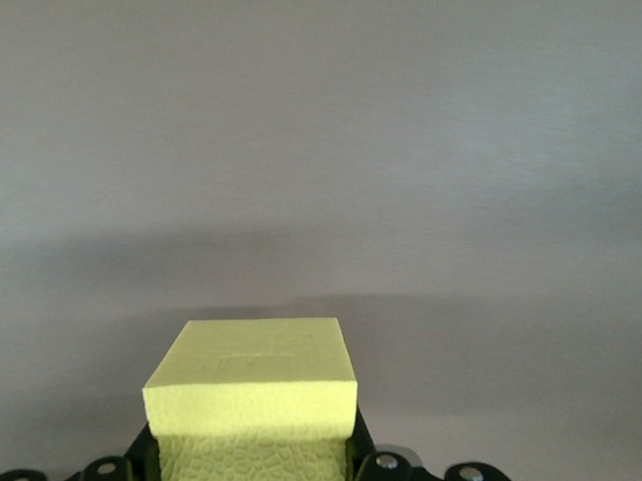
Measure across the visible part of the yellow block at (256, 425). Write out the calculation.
Real span ≈ 5.7 cm
Endpoints: (150, 425), (352, 425)
Apparent span = 352 − 150 = 202 px
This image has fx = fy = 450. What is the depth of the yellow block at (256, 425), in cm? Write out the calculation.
Distance from the camera = focal length × real span / apparent span = 450 × 5.7 / 202 = 12.7 cm
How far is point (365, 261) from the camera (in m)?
0.241
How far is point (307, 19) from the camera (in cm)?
23.0
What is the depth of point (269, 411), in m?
0.125
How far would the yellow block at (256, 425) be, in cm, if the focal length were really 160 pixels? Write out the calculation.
Distance from the camera = focal length × real span / apparent span = 160 × 5.7 / 202 = 4.5 cm
